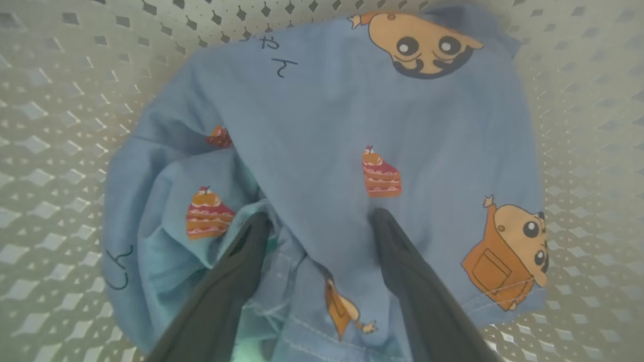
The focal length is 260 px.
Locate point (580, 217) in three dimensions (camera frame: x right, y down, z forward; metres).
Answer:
(0.135, 0.019, 0.132)

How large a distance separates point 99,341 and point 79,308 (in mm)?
19

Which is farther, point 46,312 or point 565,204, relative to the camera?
point 565,204

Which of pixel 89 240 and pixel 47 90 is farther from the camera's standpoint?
pixel 89 240

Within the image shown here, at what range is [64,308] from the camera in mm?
111

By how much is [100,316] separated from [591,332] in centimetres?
23.7

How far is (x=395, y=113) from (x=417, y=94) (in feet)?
0.042

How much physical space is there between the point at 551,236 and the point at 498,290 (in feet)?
0.223

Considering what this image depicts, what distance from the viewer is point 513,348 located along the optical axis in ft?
0.464

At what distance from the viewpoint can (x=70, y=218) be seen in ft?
0.382

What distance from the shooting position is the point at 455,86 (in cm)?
11.3

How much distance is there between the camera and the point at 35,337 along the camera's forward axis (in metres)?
0.098

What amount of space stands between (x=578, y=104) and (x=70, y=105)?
226 millimetres

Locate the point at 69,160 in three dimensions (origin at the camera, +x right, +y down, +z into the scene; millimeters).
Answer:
(-110, -9, 112)

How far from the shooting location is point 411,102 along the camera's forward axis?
11.1 cm

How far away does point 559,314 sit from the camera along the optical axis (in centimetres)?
13.7

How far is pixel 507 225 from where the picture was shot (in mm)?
113

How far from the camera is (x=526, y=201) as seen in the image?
11.5cm

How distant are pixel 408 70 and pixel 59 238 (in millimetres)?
168

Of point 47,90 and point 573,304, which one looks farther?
point 573,304

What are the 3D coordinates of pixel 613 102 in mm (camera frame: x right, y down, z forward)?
(127, -34, 106)
